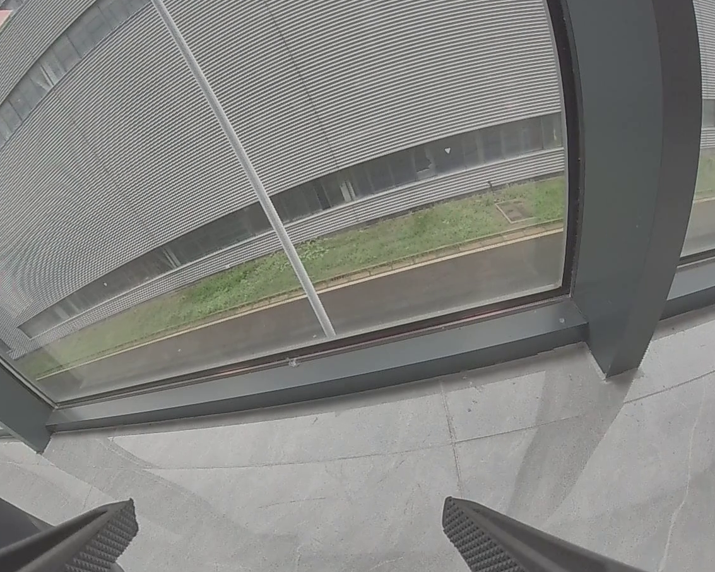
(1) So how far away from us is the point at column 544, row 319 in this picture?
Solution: The depth of the point at column 544, row 319 is 50.9cm.
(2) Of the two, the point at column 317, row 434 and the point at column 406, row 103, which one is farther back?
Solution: Looking at the point at column 317, row 434 and the point at column 406, row 103, the one further back is the point at column 317, row 434.
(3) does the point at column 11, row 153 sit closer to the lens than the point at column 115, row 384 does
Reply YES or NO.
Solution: YES
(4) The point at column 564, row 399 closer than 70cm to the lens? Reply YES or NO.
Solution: YES
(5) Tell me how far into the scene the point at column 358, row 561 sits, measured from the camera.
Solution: The distance between the lens and the point at column 358, row 561 is 33.1cm.
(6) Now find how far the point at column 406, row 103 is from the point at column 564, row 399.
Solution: Measured in 3D, the distance from the point at column 564, row 399 to the point at column 406, row 103 is 45.0cm.
